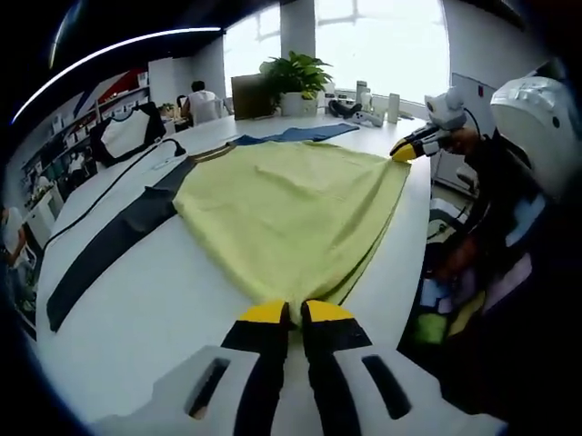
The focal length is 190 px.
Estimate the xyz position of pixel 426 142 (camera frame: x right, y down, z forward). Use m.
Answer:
(0.238, -0.136, 0.273)

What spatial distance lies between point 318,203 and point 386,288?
123mm

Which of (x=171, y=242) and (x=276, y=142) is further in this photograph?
(x=276, y=142)

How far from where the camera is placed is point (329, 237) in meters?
0.181

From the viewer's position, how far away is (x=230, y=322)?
0.119 m

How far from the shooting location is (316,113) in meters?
0.890

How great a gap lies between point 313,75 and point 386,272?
957mm

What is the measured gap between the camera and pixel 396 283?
0.462 feet

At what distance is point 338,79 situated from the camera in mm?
2040

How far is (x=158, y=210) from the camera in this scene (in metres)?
0.232

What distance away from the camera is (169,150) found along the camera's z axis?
54.1 cm

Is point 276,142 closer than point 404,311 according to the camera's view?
No

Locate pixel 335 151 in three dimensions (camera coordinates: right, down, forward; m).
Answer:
(0.081, -0.139, 0.389)

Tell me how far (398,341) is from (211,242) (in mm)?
190

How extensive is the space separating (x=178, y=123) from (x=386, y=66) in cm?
305.8

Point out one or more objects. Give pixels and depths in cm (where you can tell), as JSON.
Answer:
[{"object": "white table", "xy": [164, 318], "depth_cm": 11.4}, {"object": "dark sleeve", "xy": [109, 241]}, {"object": "potted plant", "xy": [295, 81], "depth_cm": 76.2}, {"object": "yellow-green garment", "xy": [291, 209], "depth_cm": 22.2}, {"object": "black cable", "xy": [115, 182]}, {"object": "blue sleeve", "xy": [299, 133], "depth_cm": 52.3}]

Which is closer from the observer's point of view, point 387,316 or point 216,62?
point 387,316

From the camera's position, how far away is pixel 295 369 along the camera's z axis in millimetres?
93
